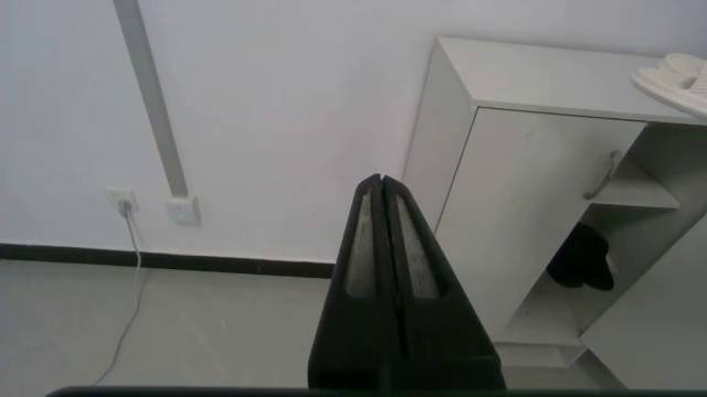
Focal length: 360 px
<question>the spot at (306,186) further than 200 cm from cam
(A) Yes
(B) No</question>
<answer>B</answer>
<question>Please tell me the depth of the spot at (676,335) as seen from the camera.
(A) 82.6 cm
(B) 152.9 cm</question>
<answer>A</answer>
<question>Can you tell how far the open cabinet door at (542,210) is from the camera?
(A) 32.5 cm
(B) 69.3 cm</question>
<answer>B</answer>
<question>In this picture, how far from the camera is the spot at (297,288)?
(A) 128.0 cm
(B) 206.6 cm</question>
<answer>A</answer>
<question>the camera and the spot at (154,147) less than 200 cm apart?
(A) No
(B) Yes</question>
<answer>B</answer>
